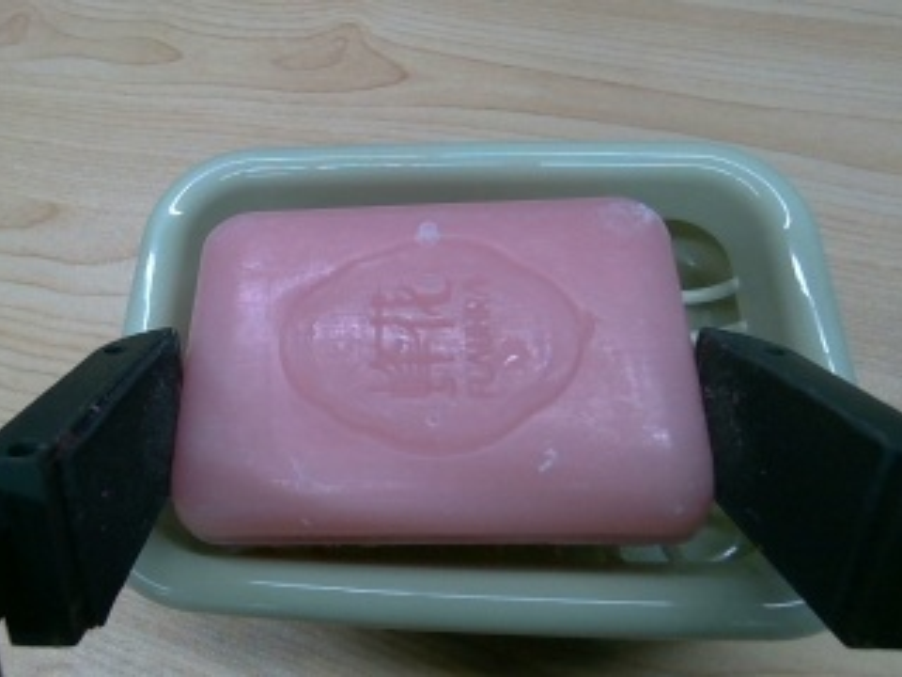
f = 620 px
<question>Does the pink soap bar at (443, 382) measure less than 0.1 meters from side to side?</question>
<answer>Yes.</answer>
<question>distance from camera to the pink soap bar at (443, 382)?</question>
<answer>0.089 meters.</answer>
